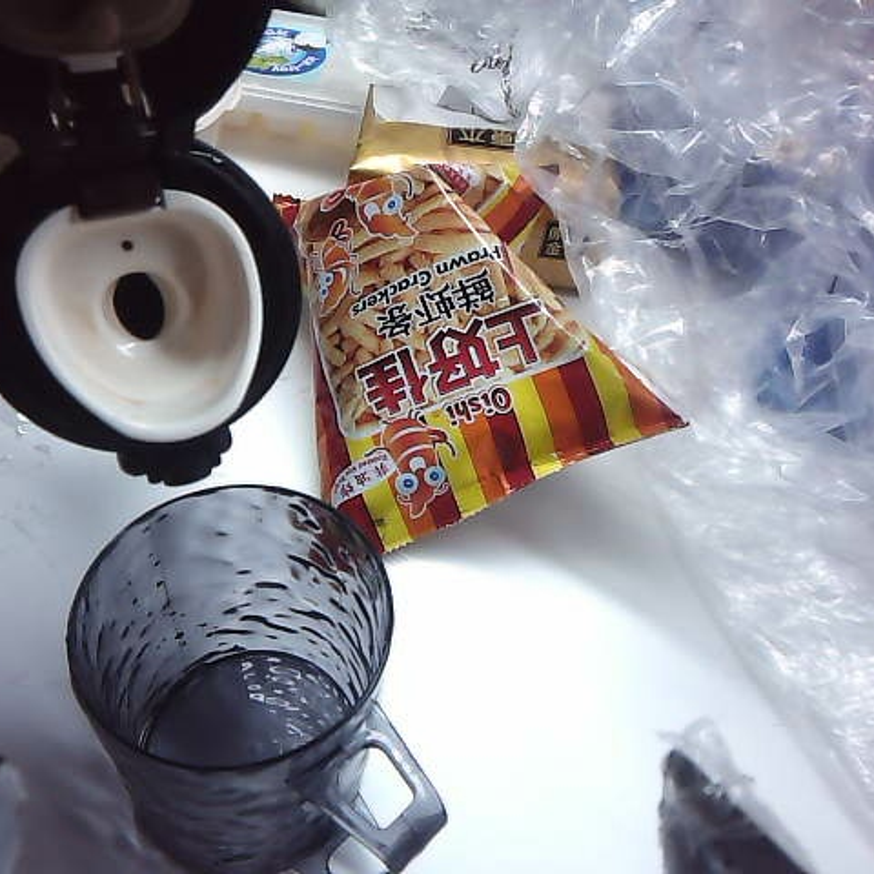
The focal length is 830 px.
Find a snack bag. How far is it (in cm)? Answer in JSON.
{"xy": [463, 386], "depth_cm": 32.3}
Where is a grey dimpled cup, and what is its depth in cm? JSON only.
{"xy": [232, 618], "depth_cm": 26.9}
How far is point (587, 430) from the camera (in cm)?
32.3
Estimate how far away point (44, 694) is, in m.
0.28
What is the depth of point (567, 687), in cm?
30.2
